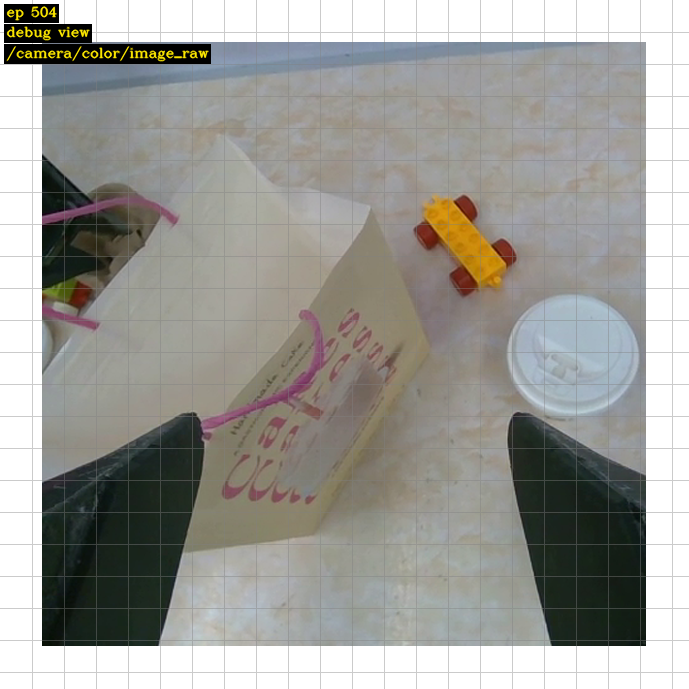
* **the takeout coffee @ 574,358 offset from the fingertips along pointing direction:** 16 centimeters
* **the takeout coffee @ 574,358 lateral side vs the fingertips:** right
